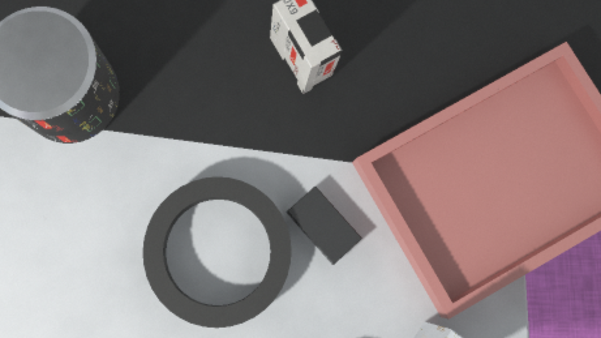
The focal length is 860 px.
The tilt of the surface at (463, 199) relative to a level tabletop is 0°.
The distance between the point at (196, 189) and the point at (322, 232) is 10 cm.
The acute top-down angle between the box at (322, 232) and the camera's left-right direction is 48°.
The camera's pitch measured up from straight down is 8°.
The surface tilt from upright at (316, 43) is 90°.
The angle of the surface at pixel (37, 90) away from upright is 90°.
